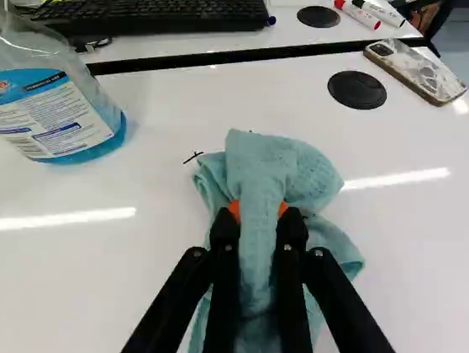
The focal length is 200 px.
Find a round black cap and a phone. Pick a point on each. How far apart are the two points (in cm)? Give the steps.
Round black cap: at (356, 89), depth ≈ 31.1 cm
Phone: at (416, 69), depth ≈ 32.4 cm
Offset in the image plane ≈ 11.4 cm
Depth offset = 32.4 - 31.1 = 1.3 cm
Straight-line distance = √(offset in the image plane² + depth offset²) = √(11.4² + 1.3²) = 11.5 cm
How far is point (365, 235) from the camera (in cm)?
20.5
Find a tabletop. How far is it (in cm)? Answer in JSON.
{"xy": [155, 277], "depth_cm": 18.1}
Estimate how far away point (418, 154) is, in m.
0.255
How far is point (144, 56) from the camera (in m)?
0.342
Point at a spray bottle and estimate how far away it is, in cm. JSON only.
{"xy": [52, 97], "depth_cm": 17.2}
